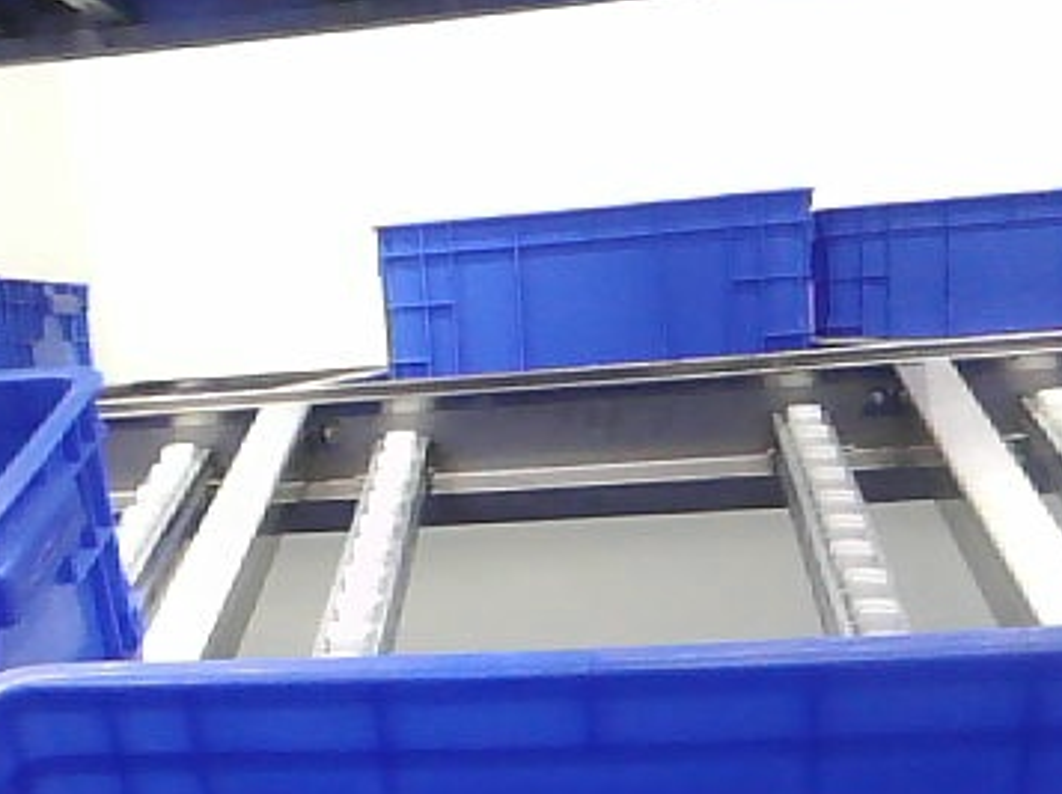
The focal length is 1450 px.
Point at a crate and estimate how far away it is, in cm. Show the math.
Location: (661, 278)
Edge pixels: (386, 303), (807, 268)
Size in the image = √((807 − 386)² + (303 − 268)²) = 422 px
Real size ≈ 37.8 cm
Distance = focal length × real size / size in the image = 1450 × 37.8 / 422 = 129.9 cm
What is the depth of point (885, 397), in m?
1.015
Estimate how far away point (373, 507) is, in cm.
96.3
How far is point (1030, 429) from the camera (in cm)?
96.8
